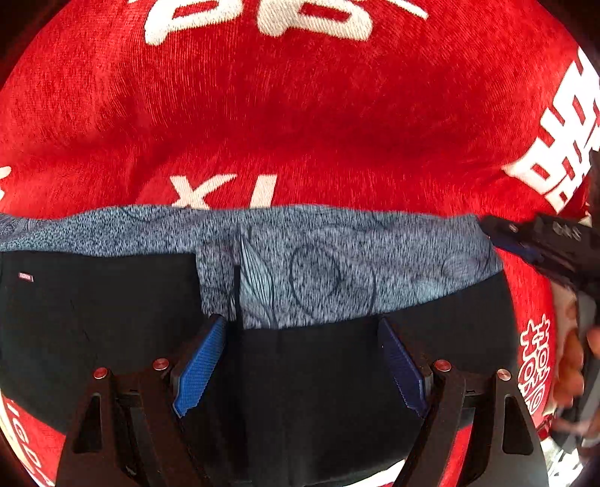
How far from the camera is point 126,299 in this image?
11.6 centimetres

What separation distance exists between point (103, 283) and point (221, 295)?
3.74 inches

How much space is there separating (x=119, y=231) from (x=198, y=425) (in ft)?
0.439

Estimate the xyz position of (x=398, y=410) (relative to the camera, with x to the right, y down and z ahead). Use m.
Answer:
(0.058, 0.093, 0.107)

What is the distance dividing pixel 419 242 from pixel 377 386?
0.312ft

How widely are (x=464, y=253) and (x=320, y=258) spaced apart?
115 millimetres

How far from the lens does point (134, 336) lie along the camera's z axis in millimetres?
109

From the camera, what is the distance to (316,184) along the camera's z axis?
178 mm

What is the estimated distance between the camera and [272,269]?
0.126 meters

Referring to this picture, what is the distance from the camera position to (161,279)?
0.402ft

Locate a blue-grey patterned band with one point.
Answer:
(319, 270)

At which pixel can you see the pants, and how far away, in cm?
[112, 318], 11.1 cm

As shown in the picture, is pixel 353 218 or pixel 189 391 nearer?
pixel 189 391

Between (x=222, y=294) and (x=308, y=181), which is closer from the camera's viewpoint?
(x=222, y=294)

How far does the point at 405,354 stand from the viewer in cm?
8.2

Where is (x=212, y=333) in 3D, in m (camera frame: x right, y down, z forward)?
(-0.040, 0.036, 0.095)

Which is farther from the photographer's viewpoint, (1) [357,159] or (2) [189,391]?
(1) [357,159]

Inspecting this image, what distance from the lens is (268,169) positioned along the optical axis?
7.01 inches

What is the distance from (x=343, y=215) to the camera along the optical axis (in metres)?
0.139
